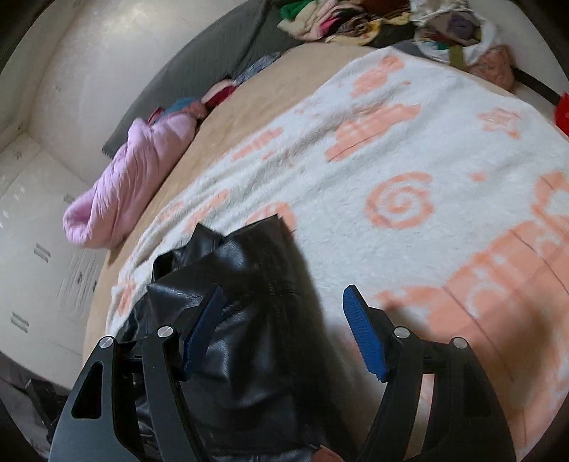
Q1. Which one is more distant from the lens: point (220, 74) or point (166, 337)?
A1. point (220, 74)

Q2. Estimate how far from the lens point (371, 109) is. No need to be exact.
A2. about 10 inches

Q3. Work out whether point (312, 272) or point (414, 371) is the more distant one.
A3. point (312, 272)

